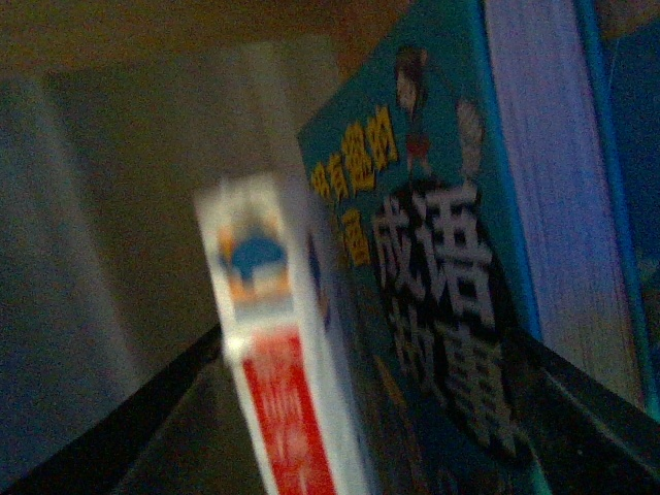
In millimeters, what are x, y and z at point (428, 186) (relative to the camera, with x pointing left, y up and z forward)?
(-30, 20, 125)

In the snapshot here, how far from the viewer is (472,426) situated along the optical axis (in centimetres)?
13.6

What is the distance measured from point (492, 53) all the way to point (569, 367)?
71mm

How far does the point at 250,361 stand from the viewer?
8.8 centimetres

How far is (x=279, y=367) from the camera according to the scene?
0.09 m

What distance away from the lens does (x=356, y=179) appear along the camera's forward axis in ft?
0.59

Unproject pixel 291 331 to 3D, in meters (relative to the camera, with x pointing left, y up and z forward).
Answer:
(0.007, -0.015, 0.080)

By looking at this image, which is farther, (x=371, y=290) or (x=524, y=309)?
(x=371, y=290)

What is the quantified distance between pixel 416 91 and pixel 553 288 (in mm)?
66

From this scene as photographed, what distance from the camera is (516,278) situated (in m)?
0.10

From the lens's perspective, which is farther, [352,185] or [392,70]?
[352,185]

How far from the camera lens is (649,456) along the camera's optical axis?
0.06 meters

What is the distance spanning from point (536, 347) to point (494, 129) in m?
0.05

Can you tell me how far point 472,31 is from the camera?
92 millimetres

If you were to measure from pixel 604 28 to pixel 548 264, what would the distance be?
0.06 meters

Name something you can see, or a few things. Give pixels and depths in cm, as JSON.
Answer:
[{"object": "teal cover", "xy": [433, 279], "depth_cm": 13.7}]

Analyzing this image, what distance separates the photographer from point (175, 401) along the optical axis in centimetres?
7.2

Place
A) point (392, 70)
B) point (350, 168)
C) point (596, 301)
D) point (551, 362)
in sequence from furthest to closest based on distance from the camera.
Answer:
1. point (350, 168)
2. point (392, 70)
3. point (596, 301)
4. point (551, 362)
